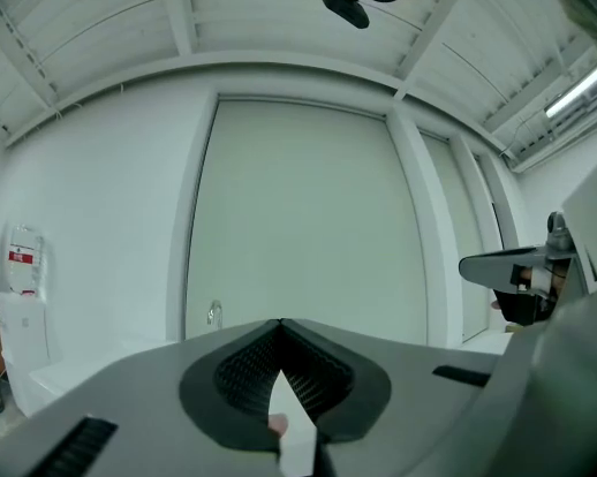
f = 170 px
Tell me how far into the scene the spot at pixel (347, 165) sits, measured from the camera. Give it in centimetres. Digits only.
117.1

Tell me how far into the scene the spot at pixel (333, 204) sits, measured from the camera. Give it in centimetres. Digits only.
107.0

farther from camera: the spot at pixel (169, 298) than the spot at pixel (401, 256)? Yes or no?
no

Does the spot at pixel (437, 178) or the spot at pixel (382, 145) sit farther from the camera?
spot at pixel (382, 145)

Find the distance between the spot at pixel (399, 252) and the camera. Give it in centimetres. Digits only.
110.2

